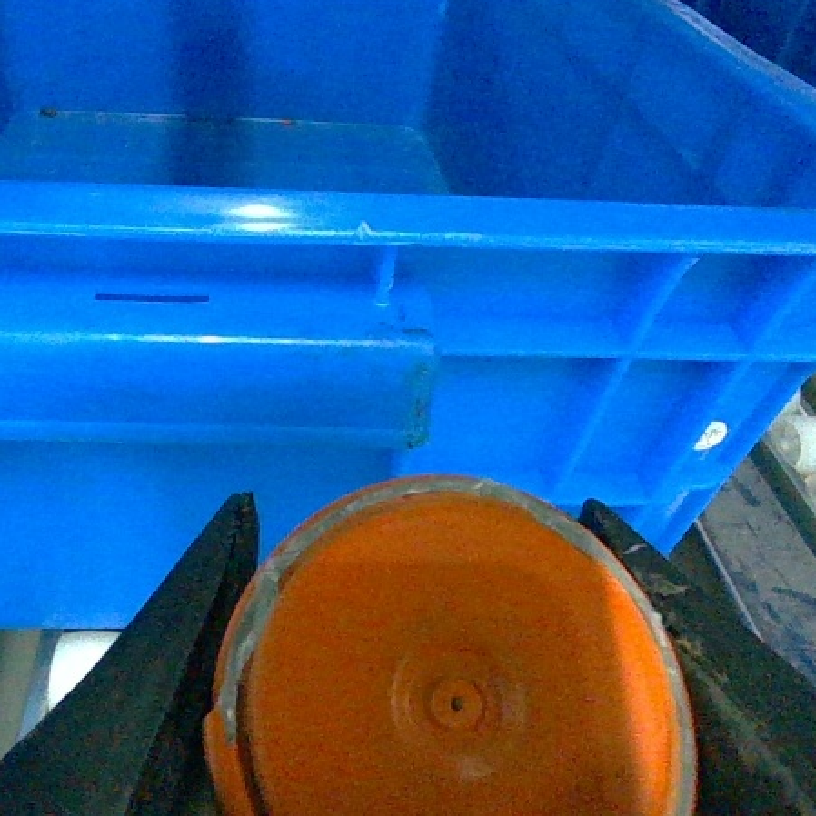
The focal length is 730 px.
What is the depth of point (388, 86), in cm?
50.7
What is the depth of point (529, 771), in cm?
6.2
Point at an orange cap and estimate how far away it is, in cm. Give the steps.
Location: (453, 673)
Endpoints: (222, 646), (669, 646)
Size in pixels = 669 - 222 = 447 px
Real size ≈ 4.1 cm
Distance from the camera = focal length * real size / size in pixels = 730 * 4.1 / 447 = 6.7 cm
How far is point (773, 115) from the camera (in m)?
0.182
